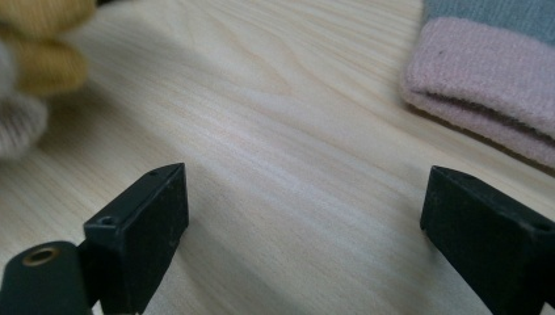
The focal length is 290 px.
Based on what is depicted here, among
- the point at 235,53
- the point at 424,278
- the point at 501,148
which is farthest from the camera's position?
the point at 235,53

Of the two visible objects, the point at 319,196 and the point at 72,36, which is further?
the point at 72,36

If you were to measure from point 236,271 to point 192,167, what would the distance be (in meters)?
0.042

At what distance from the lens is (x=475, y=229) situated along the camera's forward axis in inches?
2.63

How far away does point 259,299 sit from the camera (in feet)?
0.290

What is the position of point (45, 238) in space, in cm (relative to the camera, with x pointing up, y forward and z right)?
(-2.8, 9.7, -8.0)

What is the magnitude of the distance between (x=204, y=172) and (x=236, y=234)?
0.090 ft

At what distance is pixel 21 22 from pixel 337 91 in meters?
0.113

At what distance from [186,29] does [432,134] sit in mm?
129

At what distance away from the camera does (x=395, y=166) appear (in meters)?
0.111

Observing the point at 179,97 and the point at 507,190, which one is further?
the point at 179,97

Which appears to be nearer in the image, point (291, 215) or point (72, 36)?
point (291, 215)

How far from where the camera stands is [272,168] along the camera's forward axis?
0.110 metres

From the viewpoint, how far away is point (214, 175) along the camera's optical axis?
10.9 centimetres

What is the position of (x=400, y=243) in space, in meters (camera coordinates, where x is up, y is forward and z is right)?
(-0.029, 0.097, 0.042)

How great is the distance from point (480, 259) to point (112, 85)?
0.150m

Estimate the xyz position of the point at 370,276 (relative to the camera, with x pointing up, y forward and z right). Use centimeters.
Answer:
(-3.8, 9.2, 3.0)

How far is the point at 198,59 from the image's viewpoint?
138 millimetres

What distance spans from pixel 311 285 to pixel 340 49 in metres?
0.109

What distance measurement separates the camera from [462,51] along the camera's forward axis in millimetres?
111

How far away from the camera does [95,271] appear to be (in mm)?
56

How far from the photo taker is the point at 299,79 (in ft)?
0.433

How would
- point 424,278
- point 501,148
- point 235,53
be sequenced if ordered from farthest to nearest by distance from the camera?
1. point 235,53
2. point 501,148
3. point 424,278
